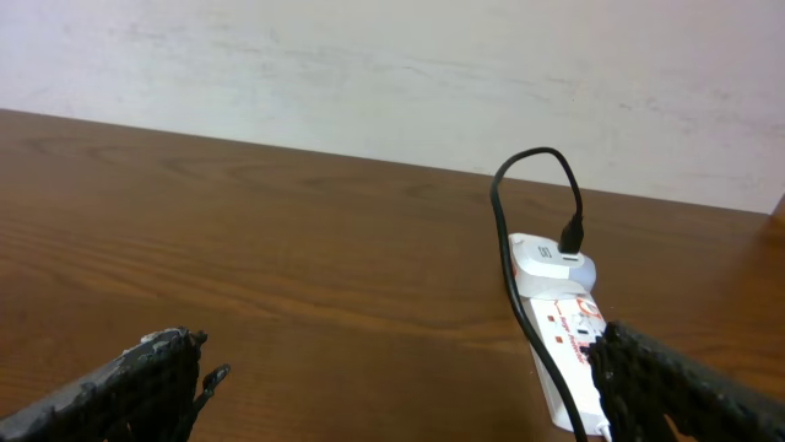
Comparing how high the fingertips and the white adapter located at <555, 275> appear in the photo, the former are lower.
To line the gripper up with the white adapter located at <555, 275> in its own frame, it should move 13.8 centimetres to the right and 11.0 centimetres down.
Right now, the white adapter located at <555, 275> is 27.6 centimetres from the gripper tips.
